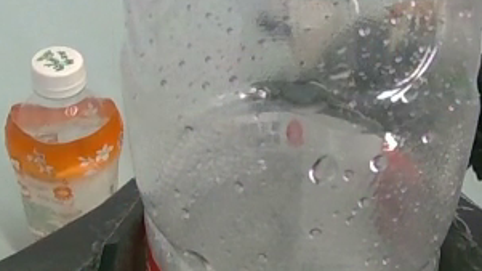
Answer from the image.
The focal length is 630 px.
(1) With a dark bar growing down from the image's top, would the white cap at pixel column 56, row 68 stay uncovered longer than the bottle at pixel column 63, row 135?
Solution: no
(2) To drag a selection box from the center of the white cap at pixel column 56, row 68 to the center of the bottle at pixel column 63, row 135 in top-origin pixel coordinates, would the y displacement be positive or negative?
Solution: positive
